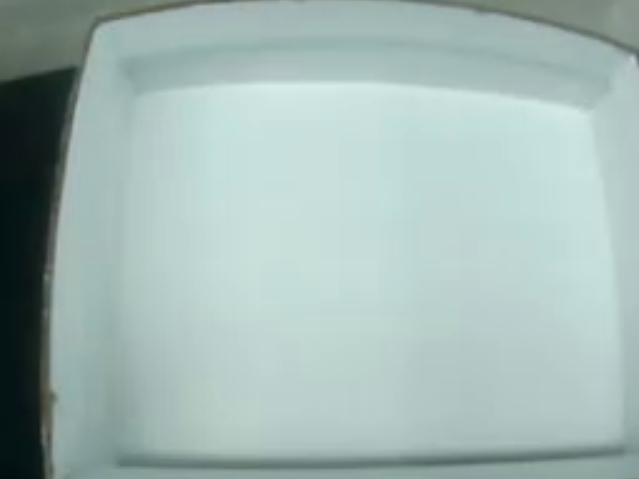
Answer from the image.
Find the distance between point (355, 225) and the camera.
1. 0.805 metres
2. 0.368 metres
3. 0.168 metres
2.
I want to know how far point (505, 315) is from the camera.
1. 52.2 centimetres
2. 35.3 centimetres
2.
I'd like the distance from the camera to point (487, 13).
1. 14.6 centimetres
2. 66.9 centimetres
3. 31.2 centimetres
3.
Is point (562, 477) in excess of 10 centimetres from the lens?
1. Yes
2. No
1.
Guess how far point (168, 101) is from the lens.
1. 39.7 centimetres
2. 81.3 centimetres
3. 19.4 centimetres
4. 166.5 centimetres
1.
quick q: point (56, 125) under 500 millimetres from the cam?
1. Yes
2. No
1.
